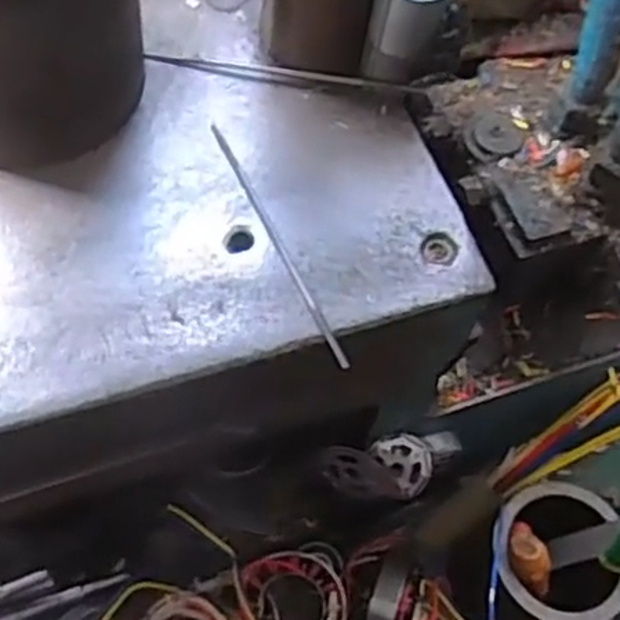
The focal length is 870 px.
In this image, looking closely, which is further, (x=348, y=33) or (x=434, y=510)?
(x=434, y=510)

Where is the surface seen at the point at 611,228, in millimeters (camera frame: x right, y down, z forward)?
(201, -54, 588)

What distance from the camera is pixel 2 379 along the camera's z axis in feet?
1.31

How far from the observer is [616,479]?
2.930ft

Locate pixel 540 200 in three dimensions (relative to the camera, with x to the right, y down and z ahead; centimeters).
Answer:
(15.3, -7.3, 58.5)

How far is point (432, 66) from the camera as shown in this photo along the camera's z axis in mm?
485

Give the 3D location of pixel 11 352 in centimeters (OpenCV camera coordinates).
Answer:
(-14.0, 2.0, 40.6)

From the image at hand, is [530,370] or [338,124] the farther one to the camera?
[530,370]

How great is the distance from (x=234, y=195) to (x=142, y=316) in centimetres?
8.6

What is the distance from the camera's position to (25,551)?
0.73 m

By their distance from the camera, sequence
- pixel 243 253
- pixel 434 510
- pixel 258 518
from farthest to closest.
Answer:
pixel 434 510, pixel 258 518, pixel 243 253

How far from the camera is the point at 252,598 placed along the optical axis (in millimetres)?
710

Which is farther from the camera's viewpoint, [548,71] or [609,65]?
[548,71]

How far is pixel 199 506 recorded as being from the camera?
702 mm

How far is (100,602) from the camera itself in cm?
69.4

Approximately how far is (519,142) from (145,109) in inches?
10.48

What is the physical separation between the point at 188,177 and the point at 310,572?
1.291 ft

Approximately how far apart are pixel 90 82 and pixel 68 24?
3.9cm

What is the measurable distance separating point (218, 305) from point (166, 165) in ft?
0.29

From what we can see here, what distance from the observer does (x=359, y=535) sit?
2.634ft

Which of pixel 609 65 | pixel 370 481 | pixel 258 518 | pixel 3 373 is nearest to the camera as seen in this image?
pixel 3 373

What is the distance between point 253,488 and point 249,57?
1.132 ft

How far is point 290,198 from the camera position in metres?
0.46
